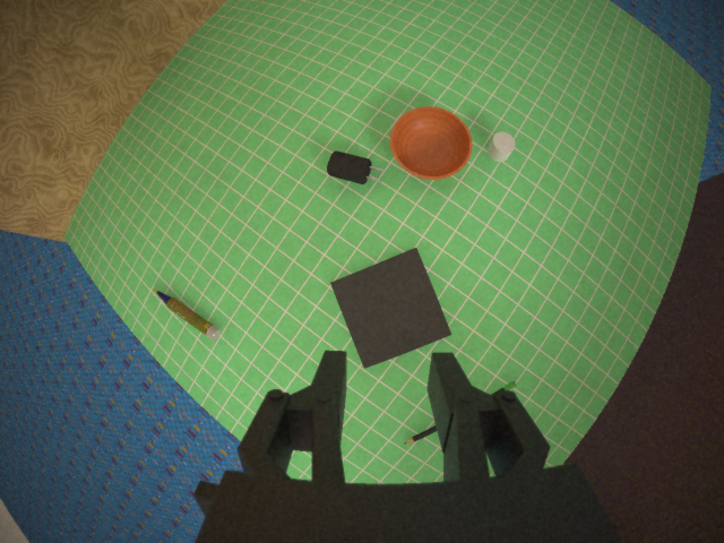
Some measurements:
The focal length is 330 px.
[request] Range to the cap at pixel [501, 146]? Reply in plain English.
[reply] It's 333 millimetres away.
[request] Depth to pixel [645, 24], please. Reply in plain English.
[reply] It's roughly 1005 millimetres from the lens.
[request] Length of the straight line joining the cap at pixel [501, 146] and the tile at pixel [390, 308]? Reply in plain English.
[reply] Looks like 221 millimetres.
